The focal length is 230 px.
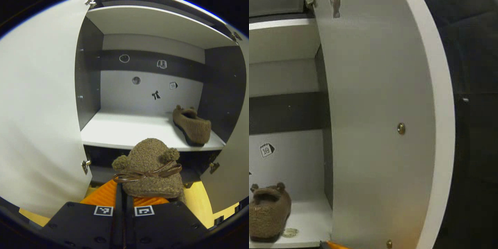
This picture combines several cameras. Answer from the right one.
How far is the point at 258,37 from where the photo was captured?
0.38 metres

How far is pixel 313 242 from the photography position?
0.36 m

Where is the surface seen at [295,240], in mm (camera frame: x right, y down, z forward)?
(-126, 248, 352)

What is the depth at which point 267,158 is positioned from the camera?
1.928 feet

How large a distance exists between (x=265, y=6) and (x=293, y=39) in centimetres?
19.9

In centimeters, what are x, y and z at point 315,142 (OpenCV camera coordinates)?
(-17.0, 6.0, 64.2)

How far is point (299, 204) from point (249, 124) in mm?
301

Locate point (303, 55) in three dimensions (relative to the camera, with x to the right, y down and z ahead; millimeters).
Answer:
(-177, -220, 574)

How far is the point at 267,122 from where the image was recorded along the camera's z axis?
0.59 metres

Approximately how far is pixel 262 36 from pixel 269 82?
0.24 m

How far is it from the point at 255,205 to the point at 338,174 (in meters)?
0.19

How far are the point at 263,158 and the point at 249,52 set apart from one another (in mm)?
348

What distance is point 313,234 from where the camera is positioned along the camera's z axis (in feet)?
1.25

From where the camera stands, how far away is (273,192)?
1.417ft

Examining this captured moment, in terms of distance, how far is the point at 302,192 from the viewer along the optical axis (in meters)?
0.62

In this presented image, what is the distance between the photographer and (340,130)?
313 mm

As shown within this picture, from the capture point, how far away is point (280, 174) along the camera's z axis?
0.60 metres

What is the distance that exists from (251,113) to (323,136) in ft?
0.74
